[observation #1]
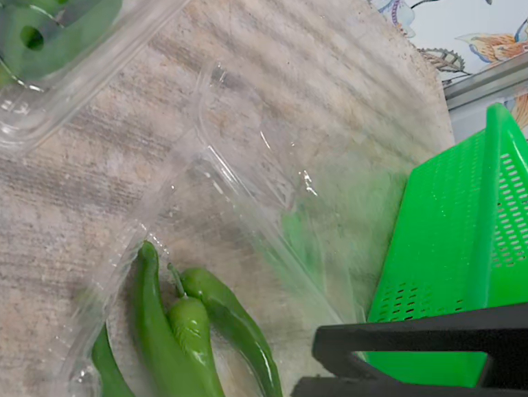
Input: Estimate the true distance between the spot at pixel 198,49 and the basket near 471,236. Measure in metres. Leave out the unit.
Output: 0.235
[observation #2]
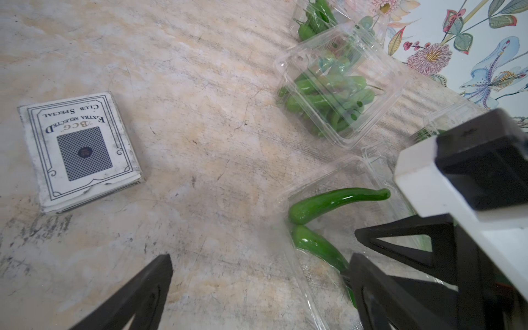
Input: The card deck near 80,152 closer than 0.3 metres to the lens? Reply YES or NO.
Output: YES
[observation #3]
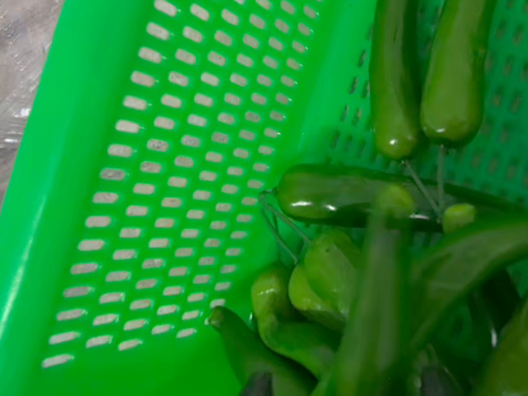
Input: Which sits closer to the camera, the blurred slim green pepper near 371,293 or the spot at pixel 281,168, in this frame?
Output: blurred slim green pepper near 371,293
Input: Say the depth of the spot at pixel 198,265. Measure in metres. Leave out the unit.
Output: 0.180
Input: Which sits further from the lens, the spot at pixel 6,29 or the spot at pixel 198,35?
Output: spot at pixel 6,29
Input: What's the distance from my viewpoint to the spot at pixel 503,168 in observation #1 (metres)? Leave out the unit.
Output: 0.588
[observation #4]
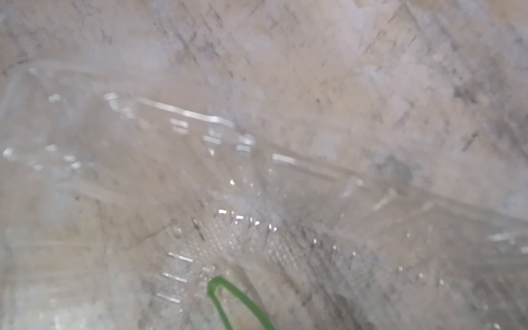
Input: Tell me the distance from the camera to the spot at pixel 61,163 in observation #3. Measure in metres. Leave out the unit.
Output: 0.138
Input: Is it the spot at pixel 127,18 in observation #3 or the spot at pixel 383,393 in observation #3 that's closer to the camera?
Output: spot at pixel 383,393 in observation #3
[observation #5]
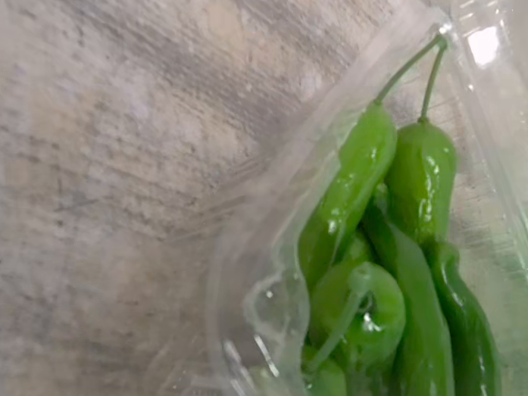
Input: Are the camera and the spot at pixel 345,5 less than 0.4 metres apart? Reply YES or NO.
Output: YES
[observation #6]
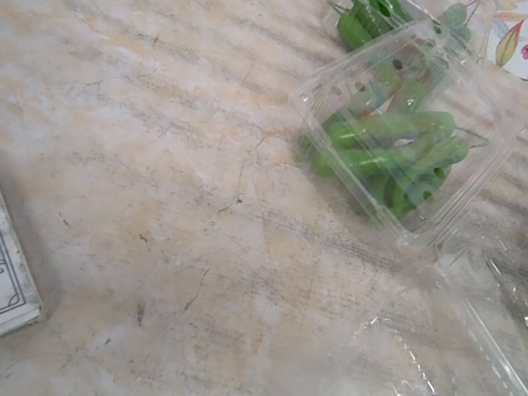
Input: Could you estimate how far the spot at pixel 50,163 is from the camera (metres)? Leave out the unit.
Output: 0.226
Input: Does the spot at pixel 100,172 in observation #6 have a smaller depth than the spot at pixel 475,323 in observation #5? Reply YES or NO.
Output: NO
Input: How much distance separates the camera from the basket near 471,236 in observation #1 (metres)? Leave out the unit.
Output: 0.387
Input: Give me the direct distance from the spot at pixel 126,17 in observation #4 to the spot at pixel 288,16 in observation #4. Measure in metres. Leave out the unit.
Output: 0.054
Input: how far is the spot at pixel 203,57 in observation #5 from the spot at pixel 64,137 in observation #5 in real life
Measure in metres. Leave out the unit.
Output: 0.051
